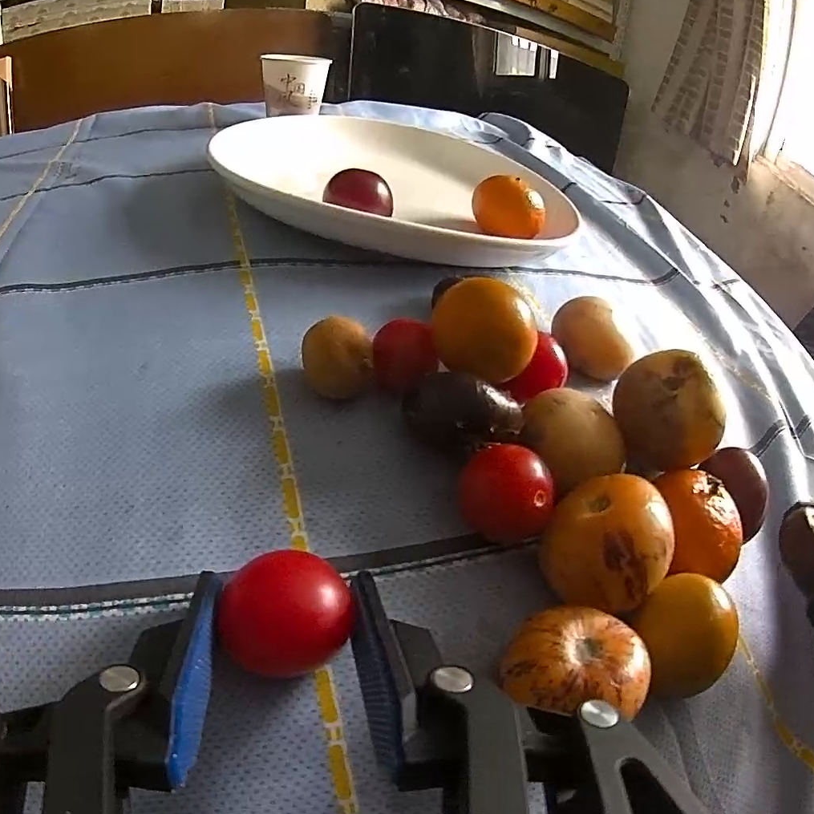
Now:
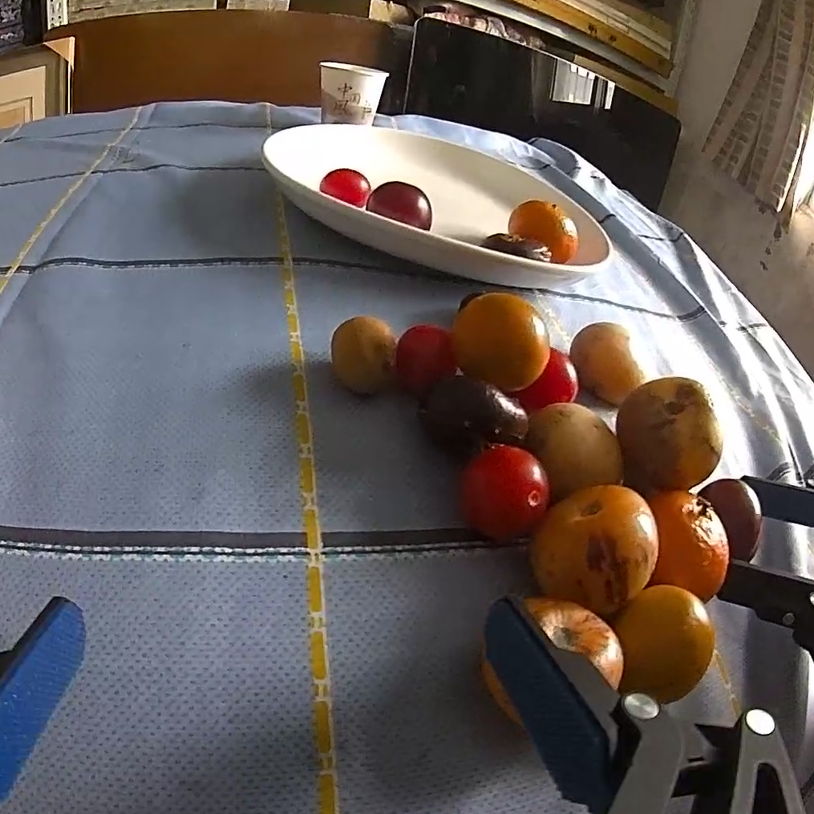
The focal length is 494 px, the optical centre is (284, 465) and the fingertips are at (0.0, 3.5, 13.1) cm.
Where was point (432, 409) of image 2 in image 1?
[419, 411]
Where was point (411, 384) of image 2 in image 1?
[391, 384]
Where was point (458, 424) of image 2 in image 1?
[448, 424]
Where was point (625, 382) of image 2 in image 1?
[614, 358]
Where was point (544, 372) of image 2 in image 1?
[533, 358]
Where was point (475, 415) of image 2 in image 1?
[467, 413]
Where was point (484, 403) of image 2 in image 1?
[476, 400]
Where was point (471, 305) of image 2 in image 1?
[447, 294]
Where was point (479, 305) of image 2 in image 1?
[456, 293]
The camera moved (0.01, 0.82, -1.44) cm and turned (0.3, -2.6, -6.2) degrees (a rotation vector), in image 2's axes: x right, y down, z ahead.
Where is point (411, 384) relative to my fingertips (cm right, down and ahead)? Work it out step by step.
Match in image 1: (391, 384)
Lens distortion: too large to triangulate
Depth ≈ 19.0 cm
Right of the camera ≈ 5.1 cm
Down from the camera ≈ -3.2 cm
Offset = (right, down, depth) - fingertips = (5.1, -3.2, 19.0) - (0.0, 3.5, 13.1) = (5.1, -6.7, 5.9) cm
If I closed now, would that point be between the fingertips? no
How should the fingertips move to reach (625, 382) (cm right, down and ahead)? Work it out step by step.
Match in image 1: (614, 358)
Lens distortion: too large to triangulate
Depth ≈ 19.7 cm
Right of the camera ≈ 16.7 cm
Down from the camera ≈ -4.0 cm
Offset = (right, down, depth) - fingertips = (16.7, -4.0, 19.7) - (0.0, 3.5, 13.1) = (16.7, -7.5, 6.6) cm
If I closed now, would that point be between the fingertips? no
